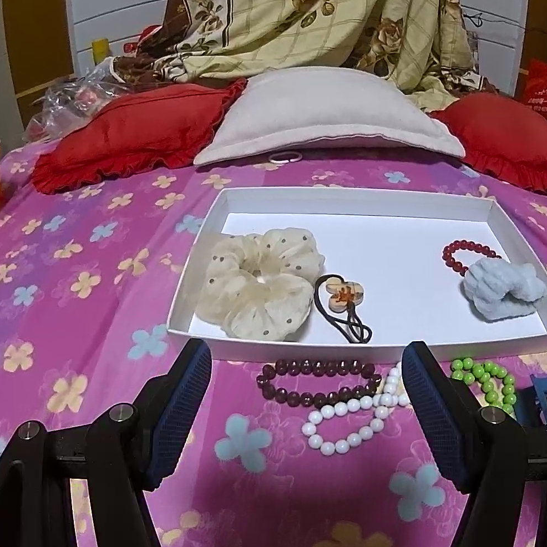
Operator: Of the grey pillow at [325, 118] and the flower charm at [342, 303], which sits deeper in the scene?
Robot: The grey pillow, I'd say.
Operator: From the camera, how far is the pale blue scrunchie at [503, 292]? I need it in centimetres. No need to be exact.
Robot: Depth: 25 centimetres.
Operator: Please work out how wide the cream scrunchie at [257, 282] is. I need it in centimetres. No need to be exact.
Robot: 9 centimetres
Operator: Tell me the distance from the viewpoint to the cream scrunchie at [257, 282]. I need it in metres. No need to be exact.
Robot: It's 0.27 metres away.
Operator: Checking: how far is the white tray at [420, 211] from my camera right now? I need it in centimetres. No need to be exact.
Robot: Estimated at 39 centimetres.
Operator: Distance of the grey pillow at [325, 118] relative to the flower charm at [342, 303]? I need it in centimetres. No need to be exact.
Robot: It comes to 32 centimetres.
